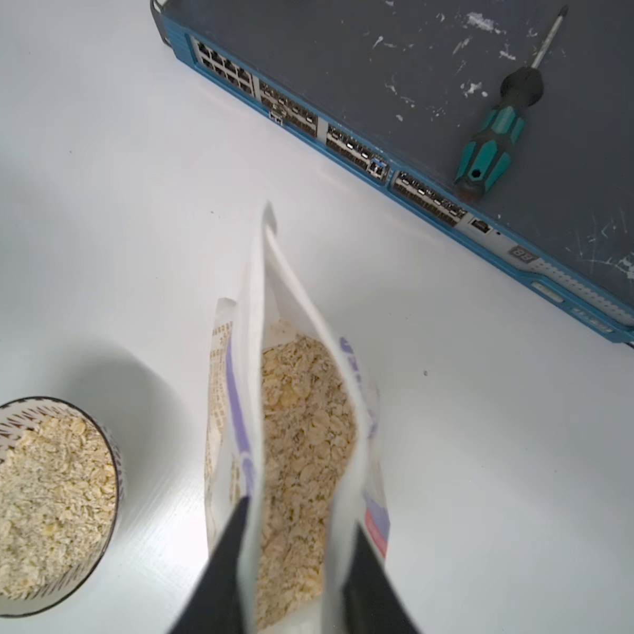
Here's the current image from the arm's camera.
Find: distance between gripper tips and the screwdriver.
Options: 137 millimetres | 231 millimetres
231 millimetres

